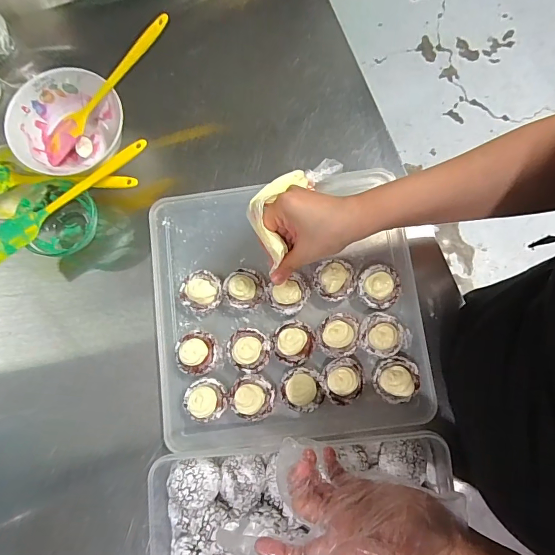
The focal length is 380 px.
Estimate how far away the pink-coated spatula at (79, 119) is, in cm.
43.7
